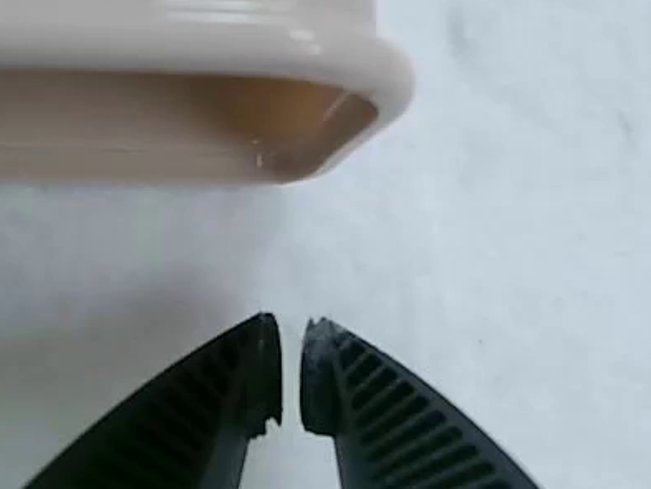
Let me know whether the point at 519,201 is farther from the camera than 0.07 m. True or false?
true
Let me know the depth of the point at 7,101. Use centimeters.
15.4 cm
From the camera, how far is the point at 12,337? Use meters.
0.156 m
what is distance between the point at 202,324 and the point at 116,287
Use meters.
0.020 m
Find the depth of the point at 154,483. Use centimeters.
9.5 cm
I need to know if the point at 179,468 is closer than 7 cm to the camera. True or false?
false
